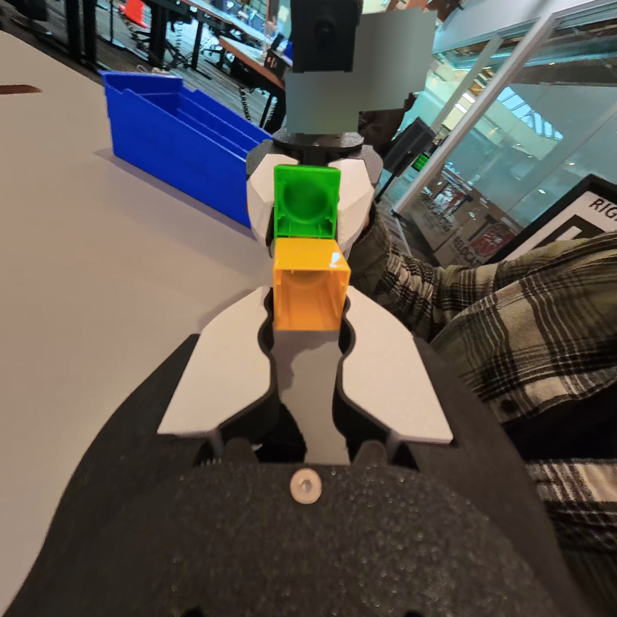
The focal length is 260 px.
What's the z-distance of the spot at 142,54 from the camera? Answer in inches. The range from the camera to the spot at 142,54 is 126 in.
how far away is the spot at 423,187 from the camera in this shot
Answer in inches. Along the camera's viewing axis, the spot at 423,187 is 157 in out.
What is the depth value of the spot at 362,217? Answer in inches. The distance from the camera to the spot at 362,217 is 6 in.
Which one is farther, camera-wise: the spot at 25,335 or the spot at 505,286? Of the spot at 25,335 and the spot at 505,286, the camera is farther from the spot at 505,286.
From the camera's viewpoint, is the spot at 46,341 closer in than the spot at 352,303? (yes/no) no
